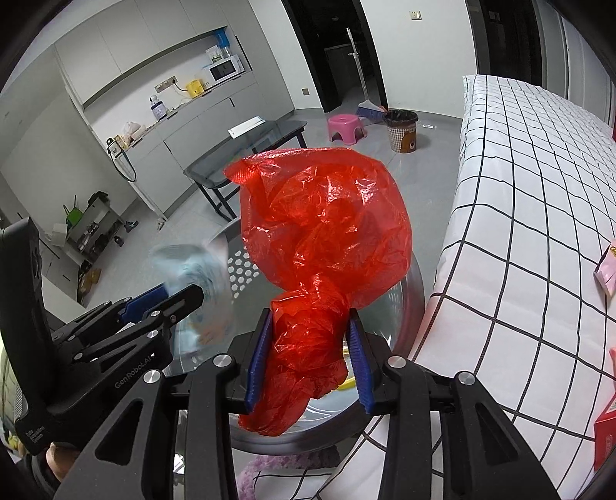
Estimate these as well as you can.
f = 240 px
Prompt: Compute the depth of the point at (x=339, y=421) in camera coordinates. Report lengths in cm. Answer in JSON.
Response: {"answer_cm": 12.3}

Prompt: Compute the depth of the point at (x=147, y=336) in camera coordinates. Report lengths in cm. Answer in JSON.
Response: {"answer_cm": 9.8}

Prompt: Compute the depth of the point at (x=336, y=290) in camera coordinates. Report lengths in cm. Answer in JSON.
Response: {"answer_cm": 10.8}

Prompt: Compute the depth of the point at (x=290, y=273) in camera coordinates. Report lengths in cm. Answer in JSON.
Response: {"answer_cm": 11.5}

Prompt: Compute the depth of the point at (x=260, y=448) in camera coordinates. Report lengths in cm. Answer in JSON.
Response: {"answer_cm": 12.4}

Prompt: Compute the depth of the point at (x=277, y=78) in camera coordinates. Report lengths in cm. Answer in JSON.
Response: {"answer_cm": 217.8}

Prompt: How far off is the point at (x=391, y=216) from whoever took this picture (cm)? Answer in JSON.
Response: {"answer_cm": 11.1}

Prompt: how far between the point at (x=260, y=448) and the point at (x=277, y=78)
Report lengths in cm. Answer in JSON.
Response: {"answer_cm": 312.4}

